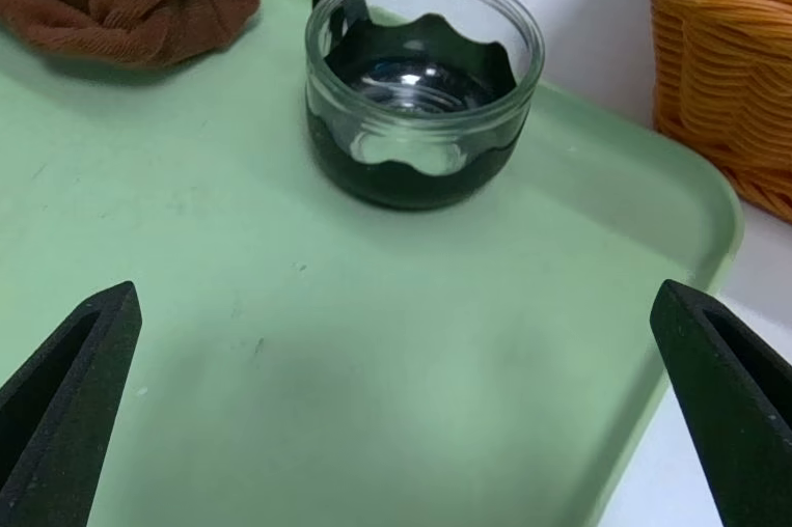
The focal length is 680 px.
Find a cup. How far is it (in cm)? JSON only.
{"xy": [425, 40], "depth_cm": 25.2}
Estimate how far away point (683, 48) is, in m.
0.215
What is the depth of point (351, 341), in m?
0.216
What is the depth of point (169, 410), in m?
0.202
